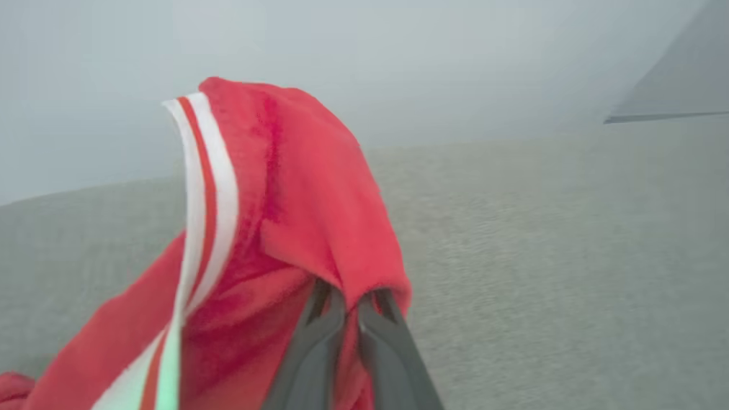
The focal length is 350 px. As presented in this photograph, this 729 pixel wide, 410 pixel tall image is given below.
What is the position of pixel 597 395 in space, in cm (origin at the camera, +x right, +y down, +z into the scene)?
(13.0, 10.7, 19.4)

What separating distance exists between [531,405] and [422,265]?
0.097 m

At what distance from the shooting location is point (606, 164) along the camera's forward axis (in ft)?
0.992

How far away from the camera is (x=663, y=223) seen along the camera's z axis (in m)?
0.269

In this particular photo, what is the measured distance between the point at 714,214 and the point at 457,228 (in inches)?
8.48

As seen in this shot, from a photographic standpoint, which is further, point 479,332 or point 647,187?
point 647,187

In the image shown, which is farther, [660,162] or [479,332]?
[660,162]

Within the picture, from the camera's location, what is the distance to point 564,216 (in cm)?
26.6

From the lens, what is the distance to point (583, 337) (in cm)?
21.2

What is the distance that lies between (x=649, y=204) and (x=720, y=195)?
0.076 m

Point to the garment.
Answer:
(300, 199)

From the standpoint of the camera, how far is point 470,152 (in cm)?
29.9

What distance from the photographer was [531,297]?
0.738 ft

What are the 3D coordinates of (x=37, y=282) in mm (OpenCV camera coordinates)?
(-210, 50, 215)

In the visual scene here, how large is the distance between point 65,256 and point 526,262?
308mm

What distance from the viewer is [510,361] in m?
0.201

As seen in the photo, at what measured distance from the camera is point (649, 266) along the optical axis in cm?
24.5
